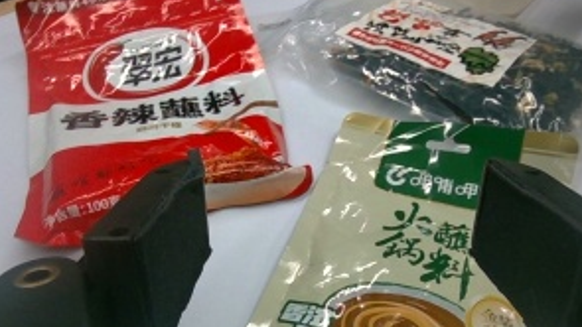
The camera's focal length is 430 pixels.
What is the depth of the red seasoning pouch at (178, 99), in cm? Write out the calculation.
Real span ≈ 15.5 cm
Endpoints: (31, 126), (269, 83)
Span in pixels = sqrt((269 - 31)^2 + (126 - 83)^2) = 242 px
Distance = focal length * real span / span in pixels = 430 * 15.5 / 242 = 27.5 cm
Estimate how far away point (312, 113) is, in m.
0.290
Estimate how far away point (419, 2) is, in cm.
36.8
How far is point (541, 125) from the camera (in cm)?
25.8
